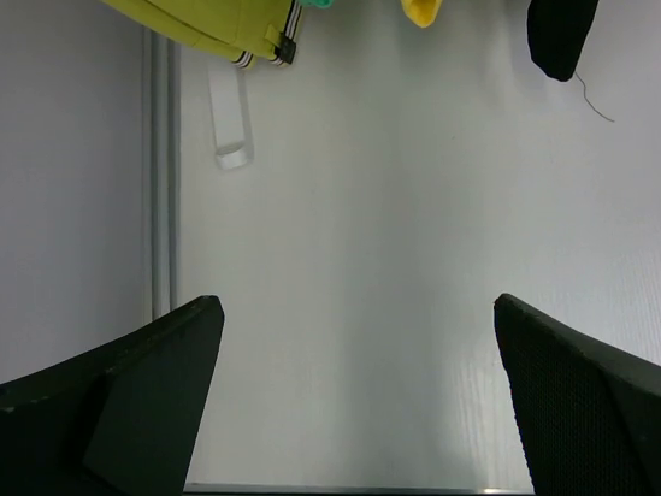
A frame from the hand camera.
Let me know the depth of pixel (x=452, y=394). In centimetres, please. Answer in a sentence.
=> From the viewpoint of this photo, pixel (x=452, y=394) is 39.2 centimetres away.
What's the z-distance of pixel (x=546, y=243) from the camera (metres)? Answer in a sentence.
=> The range from the camera to pixel (x=546, y=243) is 0.388 metres.
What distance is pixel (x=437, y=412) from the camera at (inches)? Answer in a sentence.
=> Seen from the camera, pixel (x=437, y=412) lies at a depth of 15.5 inches.
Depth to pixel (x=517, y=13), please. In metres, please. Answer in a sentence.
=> The camera is separated from pixel (x=517, y=13) by 0.416 metres.
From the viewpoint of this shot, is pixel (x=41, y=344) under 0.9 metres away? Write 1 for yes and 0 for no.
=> 1
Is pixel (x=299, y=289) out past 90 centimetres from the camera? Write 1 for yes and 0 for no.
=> 0
